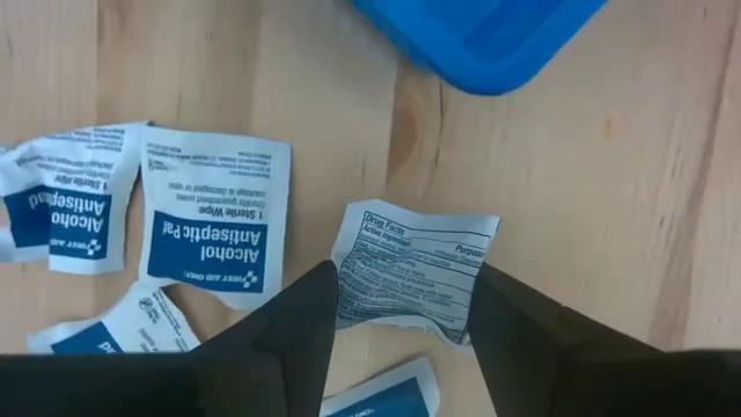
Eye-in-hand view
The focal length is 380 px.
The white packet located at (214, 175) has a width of 0.04 m.
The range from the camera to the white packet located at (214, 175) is 0.11 m.
